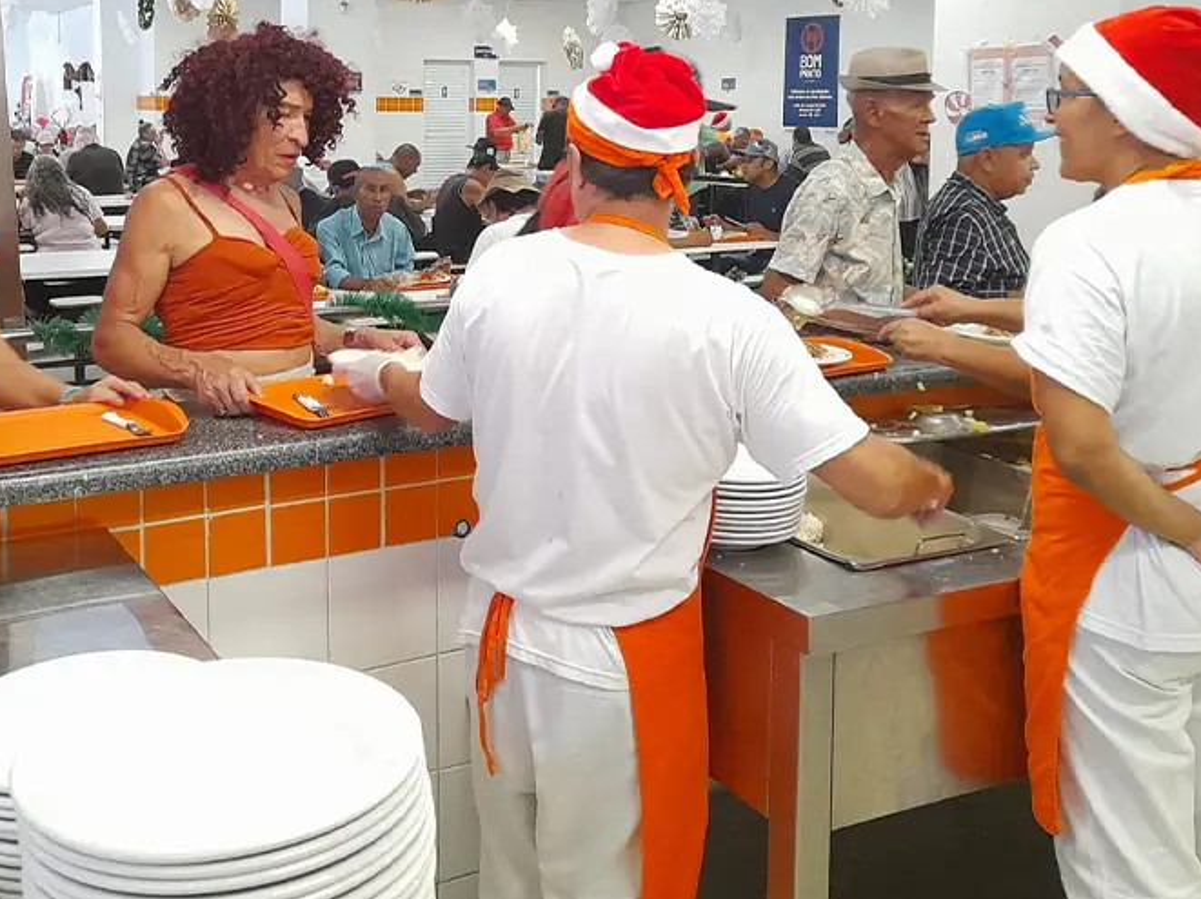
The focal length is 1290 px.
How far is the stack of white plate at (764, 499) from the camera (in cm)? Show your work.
Opposite edges: (745, 448), (745, 549)
Physical size ≈ 18.5 cm
Size in the image = 549 − 448 = 101 px
Depth = focal length × physical size ÷ size in the image = 1290 × 18.5 ÷ 101 = 236.3 cm
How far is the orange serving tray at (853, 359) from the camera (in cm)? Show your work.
Opposite edges: (809, 353), (892, 358)
Physical size ≈ 19.4 cm
Size in the image = √((892 − 809)² + (358 − 353)²) = 83 px
Depth = focal length × physical size ÷ size in the image = 1290 × 19.4 ÷ 83 = 301.5 cm
